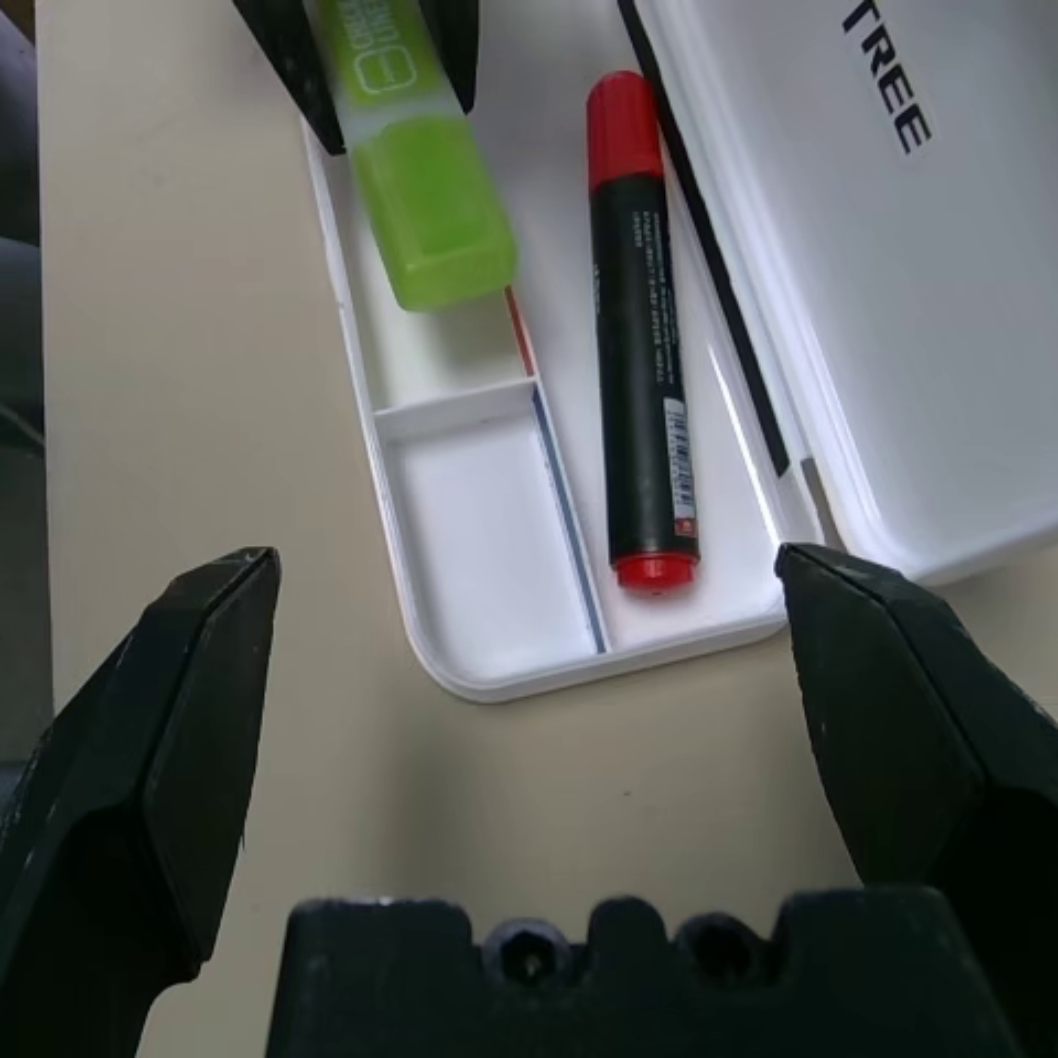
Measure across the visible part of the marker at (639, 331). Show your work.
Physical size ≈ 1.6 cm
Opposite edges: (599, 334), (676, 329)
Apparent size = √((676 − 599)² + (334 − 329)²) = 77 px
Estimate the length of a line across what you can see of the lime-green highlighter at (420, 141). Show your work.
Physical size ≈ 2.4 cm
Opposite edges: (353, 163), (468, 126)
Apparent size = √((468 − 353)² + (163 − 126)²) = 121 px
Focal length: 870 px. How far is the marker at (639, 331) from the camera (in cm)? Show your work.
Distance = focal length × physical size ÷ apparent size = 870 × 1.6 ÷ 77 = 18.1 cm
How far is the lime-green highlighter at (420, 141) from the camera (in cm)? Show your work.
Distance = focal length × physical size ÷ apparent size = 870 × 2.4 ÷ 121 = 17.3 cm
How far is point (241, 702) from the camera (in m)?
0.104
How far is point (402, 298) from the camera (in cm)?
17.0
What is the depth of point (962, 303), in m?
0.138
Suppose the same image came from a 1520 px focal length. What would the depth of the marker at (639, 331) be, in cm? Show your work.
Distance = focal length × physical size ÷ apparent size = 1520 × 1.6 ÷ 77 = 31.6 cm
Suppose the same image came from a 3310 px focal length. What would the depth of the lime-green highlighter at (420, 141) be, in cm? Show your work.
Distance = focal length × physical size ÷ apparent size = 3310 × 2.4 ÷ 121 = 65.7 cm
